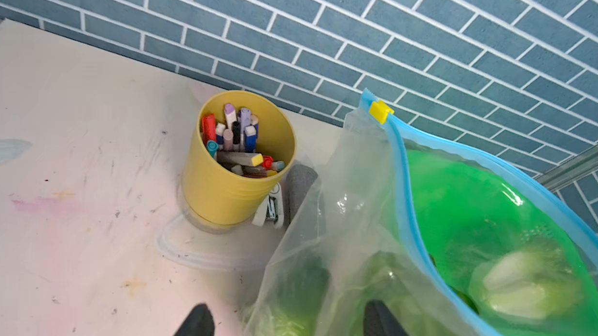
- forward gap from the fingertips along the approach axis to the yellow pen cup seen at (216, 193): 22.0 centimeters.
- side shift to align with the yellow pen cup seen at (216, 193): Left by 7.8 centimeters.
